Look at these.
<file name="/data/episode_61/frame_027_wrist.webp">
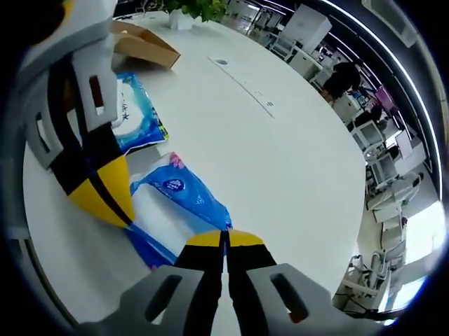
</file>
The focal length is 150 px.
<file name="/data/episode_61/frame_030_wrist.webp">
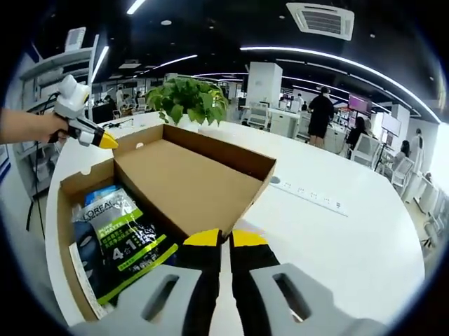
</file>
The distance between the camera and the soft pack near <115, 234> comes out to 5.1 inches.
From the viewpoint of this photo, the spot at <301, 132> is 104.9 inches away.
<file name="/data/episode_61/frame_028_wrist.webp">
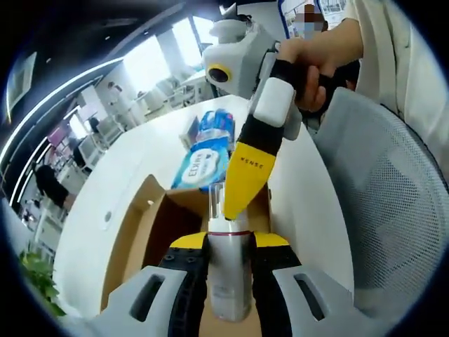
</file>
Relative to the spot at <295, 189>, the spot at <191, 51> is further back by 125.2 inches.
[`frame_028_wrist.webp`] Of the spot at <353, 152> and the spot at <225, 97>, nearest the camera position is the spot at <353, 152>.
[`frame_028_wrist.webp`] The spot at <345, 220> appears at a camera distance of 8.1 inches.
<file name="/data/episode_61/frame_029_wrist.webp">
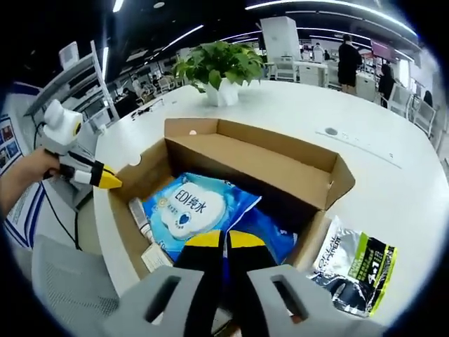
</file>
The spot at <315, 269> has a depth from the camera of 5.0 inches.
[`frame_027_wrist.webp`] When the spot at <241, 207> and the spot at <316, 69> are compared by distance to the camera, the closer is the spot at <241, 207>.
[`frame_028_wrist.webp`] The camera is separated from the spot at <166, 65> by 143.5 inches.
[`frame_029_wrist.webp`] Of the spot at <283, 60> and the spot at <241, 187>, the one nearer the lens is the spot at <241, 187>.
